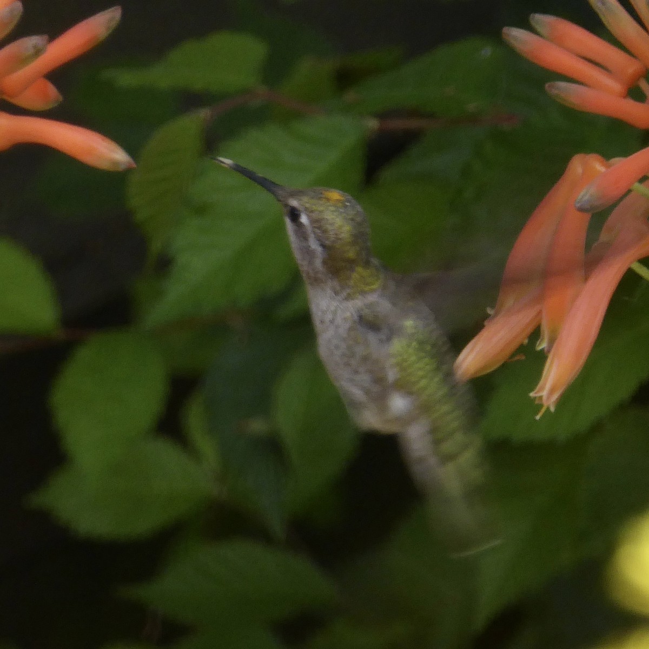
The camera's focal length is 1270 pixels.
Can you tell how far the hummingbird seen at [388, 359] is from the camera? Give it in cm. Looks like 27.0 centimeters.
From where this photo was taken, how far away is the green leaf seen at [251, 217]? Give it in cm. Looks like 30.5 centimeters.
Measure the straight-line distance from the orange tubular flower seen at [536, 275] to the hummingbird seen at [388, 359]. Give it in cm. Around 6.4 centimeters, point to point.
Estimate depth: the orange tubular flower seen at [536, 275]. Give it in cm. About 21.2 centimeters from the camera.
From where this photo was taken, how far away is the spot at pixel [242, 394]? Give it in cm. The depth is 34.9 centimeters.
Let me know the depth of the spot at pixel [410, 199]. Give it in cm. The depth is 30.6 centimeters.
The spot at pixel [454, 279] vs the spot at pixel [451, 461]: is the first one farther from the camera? No.
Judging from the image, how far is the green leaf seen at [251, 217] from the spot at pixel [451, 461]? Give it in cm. My estimate is 7.8 centimeters.
